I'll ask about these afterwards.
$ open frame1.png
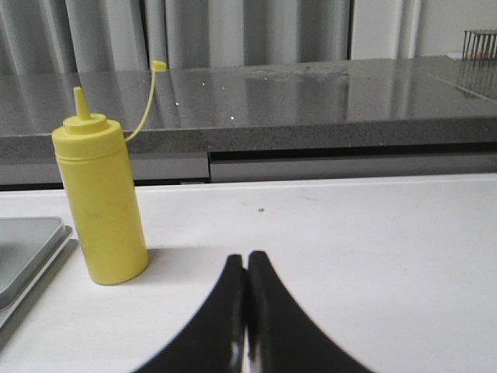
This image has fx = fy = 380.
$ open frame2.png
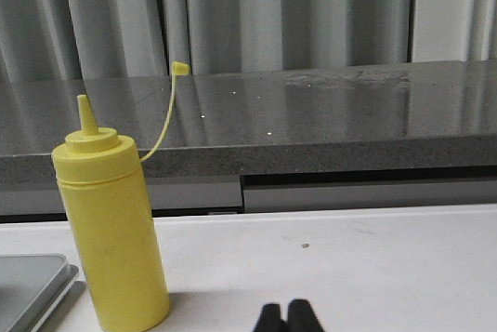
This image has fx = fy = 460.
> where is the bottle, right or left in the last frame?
Left.
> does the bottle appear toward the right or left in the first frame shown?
Left.
